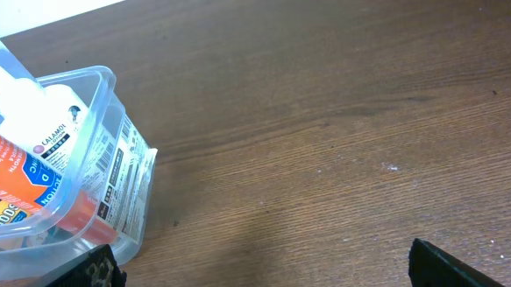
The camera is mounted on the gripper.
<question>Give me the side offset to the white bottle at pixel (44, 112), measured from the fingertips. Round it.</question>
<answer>left: 6 in</answer>
